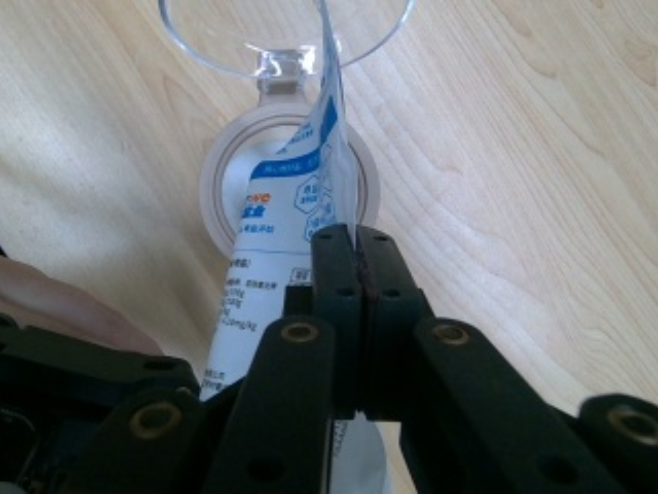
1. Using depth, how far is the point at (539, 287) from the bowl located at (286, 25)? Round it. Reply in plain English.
In the real scene, the point at (539, 287) and the bowl located at (286, 25) are separated by 0.24 m, point to point.
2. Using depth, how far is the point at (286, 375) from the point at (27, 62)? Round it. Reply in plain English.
In the real scene, the point at (286, 375) and the point at (27, 62) are separated by 0.29 m, point to point.
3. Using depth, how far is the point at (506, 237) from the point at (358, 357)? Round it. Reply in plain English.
In the real scene, the point at (506, 237) and the point at (358, 357) are separated by 0.25 m, point to point.
